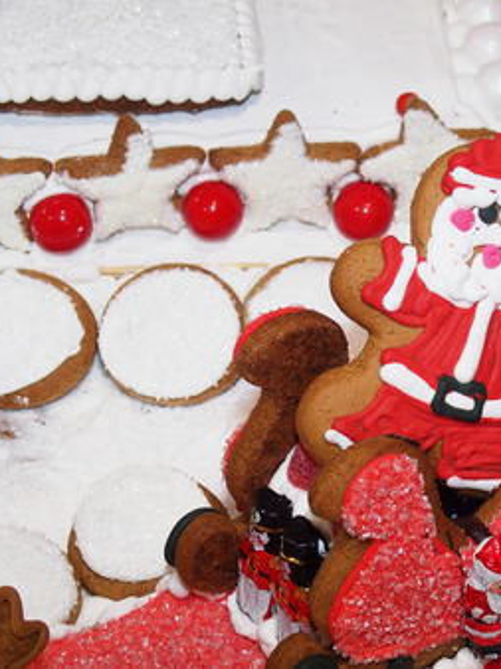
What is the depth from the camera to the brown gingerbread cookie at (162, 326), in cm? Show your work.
Edges: (98, 325), (244, 325)
Physical span parallel to the image plane ~ 5.6 cm
Apparent span = 244 - 98 = 146 px
Focal length ~ 2190 px
Depth = focal length * physical span / apparent span = 2190 * 5.6 / 146 = 84.0 cm
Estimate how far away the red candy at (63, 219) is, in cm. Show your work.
Edges: (25, 223), (93, 223)
Physical span parallel to the image plane ~ 2.6 cm
Apparent span = 93 - 25 = 68 px
Depth = focal length * physical span / apparent span = 2190 * 2.6 / 68 = 83.7 cm
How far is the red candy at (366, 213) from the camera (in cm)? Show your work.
Edges: (331, 209), (395, 209)
Physical span parallel to the image plane ~ 2.5 cm
Apparent span = 395 - 331 = 64 px
Depth = focal length * physical span / apparent span = 2190 * 2.5 / 64 = 85.5 cm
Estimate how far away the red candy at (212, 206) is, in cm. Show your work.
Edges: (180, 210), (244, 210)
Physical span parallel to the image plane ~ 2.5 cm
Apparent span = 244 - 180 = 64 px
Depth = focal length * physical span / apparent span = 2190 * 2.5 / 64 = 85.5 cm
